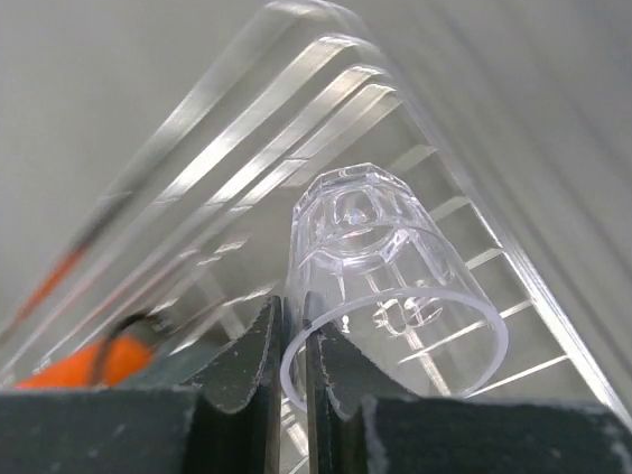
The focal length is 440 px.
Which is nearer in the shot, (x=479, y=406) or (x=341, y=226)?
(x=479, y=406)

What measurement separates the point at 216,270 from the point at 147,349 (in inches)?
3.36

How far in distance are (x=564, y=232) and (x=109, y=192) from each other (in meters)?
0.343

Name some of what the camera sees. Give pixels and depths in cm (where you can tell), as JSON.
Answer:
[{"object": "clear cup", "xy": [381, 254]}, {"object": "dish rack", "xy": [275, 120], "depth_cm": 28.9}]

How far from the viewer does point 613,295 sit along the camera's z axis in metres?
0.216

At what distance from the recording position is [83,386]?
0.951 ft

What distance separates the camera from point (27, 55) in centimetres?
40.0

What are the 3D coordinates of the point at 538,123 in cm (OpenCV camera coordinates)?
(11.1, -5.6, 22.0)

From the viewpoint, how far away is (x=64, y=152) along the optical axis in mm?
397

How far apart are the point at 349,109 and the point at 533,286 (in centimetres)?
14.3

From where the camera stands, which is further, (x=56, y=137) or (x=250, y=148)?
(x=56, y=137)

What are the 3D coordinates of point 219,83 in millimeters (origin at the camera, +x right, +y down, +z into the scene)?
(-67, -106, 305)

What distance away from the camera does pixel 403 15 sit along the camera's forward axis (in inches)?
9.52

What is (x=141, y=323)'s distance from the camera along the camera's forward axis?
0.353 metres

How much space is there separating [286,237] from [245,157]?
6.2cm

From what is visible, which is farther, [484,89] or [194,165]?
[194,165]

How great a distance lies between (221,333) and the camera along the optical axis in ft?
1.114

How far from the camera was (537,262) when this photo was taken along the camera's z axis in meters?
0.230
